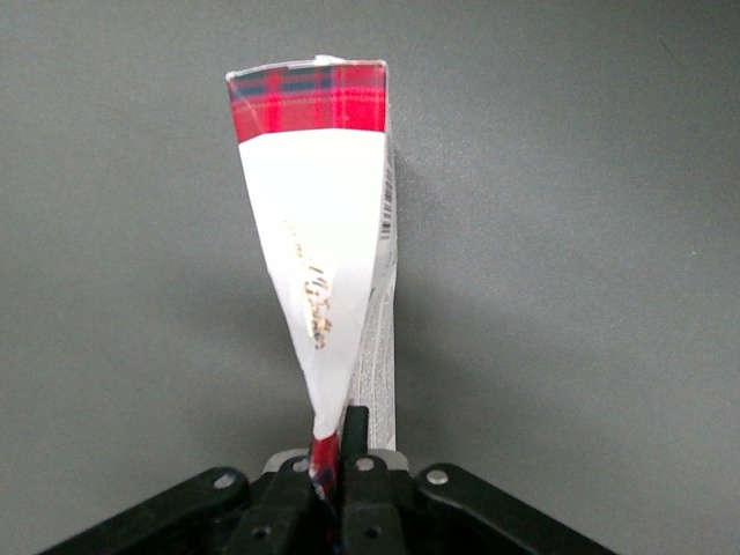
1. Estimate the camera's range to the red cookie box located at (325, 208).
11 centimeters
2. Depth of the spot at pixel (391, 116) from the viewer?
21 centimeters
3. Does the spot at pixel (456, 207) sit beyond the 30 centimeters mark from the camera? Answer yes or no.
no
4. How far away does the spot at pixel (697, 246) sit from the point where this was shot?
21 centimeters
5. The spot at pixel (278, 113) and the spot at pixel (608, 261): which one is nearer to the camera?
the spot at pixel (278, 113)
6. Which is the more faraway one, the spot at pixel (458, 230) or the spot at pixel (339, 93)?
the spot at pixel (458, 230)
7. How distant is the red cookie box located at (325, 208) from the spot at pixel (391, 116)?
12 centimeters
